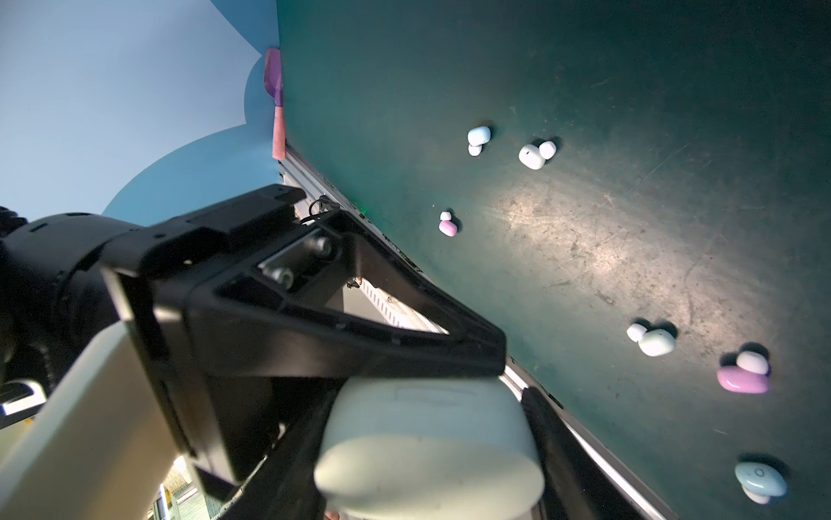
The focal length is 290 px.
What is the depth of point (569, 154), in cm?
22.4
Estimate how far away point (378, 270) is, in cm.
11.5
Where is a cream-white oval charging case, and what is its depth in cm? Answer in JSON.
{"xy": [428, 450], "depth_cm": 6.7}
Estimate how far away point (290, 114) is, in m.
0.577
